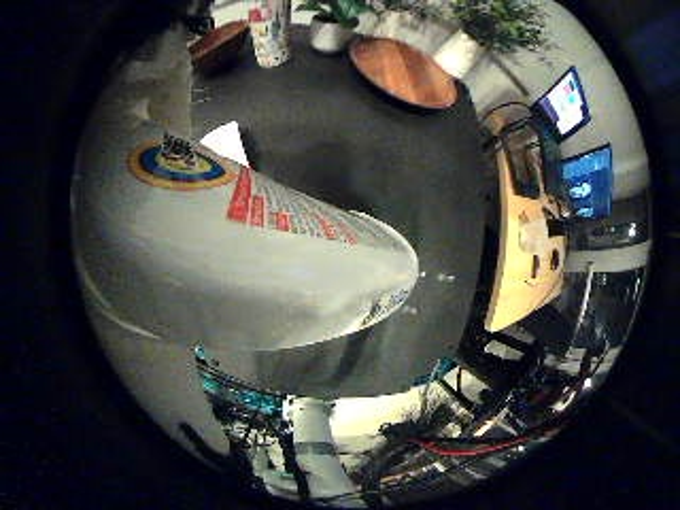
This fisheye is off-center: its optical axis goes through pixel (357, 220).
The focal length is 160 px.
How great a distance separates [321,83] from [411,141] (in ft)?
0.686

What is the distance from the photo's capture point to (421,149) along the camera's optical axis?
282 millimetres

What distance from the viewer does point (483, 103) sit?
0.445 meters

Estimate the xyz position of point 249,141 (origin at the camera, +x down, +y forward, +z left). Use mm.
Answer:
(-119, 206, 178)

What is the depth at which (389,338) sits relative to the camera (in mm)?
227

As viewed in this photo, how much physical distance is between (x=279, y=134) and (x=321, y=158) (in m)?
0.082

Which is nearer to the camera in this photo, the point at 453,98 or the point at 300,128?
the point at 300,128

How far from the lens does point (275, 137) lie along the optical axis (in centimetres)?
21.8

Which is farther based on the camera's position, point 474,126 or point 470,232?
point 474,126

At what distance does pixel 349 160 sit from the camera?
9.58 inches

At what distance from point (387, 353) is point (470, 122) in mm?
577

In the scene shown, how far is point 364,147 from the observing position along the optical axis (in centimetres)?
25.2

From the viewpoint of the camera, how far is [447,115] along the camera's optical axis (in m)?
0.320

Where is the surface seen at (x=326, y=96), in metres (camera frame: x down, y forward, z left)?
(-0.220, 0.247, 0.065)

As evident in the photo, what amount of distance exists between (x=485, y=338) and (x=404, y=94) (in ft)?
3.966

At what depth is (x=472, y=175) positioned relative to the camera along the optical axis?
312mm

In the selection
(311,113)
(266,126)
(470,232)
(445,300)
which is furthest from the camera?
(470,232)

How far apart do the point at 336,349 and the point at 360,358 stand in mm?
46

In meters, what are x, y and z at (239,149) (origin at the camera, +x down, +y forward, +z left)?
(-0.093, 0.178, 0.172)

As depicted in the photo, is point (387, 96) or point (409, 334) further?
point (387, 96)

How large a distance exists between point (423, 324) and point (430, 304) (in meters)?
0.039

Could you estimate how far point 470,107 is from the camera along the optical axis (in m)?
0.359

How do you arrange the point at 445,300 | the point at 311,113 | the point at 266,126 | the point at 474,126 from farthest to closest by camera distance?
the point at 474,126 > the point at 445,300 > the point at 311,113 > the point at 266,126
